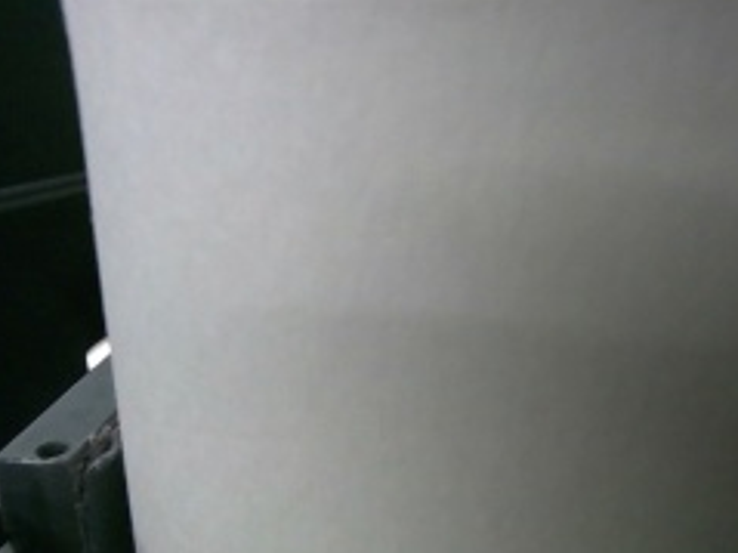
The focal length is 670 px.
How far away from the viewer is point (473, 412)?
0.154 ft

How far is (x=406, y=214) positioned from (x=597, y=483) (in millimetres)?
24

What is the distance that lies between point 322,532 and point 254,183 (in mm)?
27

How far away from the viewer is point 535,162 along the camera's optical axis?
42mm

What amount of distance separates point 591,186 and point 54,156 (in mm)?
1372

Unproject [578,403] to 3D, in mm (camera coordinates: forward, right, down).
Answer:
(46, 15, 9)

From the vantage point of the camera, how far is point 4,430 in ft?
3.97

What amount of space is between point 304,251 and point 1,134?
1.33 m

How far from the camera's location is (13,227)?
4.023 ft

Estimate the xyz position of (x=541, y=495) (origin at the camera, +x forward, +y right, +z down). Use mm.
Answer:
(48, 13, 16)

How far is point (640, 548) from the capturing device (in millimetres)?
49

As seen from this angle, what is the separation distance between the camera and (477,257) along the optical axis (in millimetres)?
44

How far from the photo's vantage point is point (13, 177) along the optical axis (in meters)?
1.22

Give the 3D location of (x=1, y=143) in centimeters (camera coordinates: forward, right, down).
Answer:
(119.9, -62.5, -22.5)

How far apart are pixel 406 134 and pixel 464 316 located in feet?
0.04

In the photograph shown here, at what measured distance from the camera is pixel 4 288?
1214mm

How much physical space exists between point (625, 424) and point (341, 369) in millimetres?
21

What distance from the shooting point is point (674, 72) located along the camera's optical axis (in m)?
0.04
